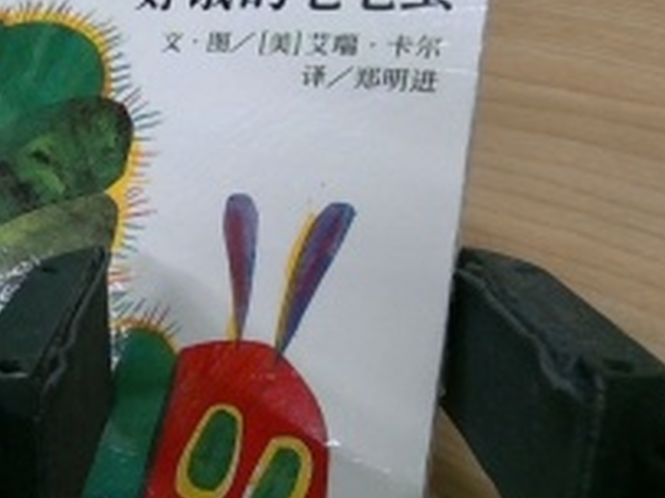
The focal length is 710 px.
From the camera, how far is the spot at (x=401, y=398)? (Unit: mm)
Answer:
Roughly 84mm.
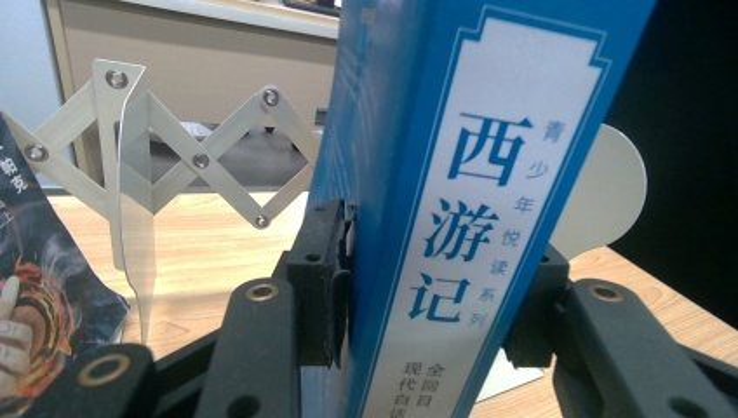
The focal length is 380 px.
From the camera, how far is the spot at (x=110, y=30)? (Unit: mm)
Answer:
Roughly 1125mm.
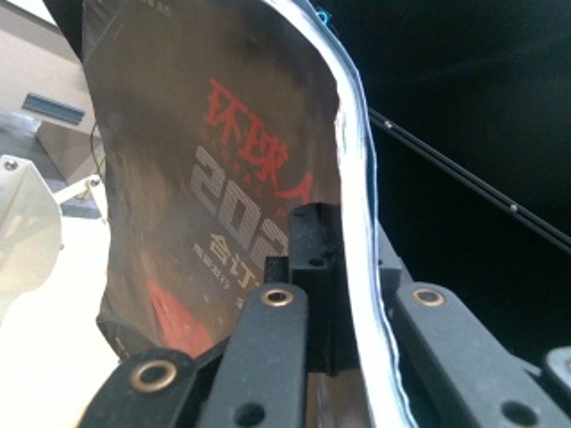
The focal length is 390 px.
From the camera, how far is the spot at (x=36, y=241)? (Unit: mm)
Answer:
Roughly 327mm.
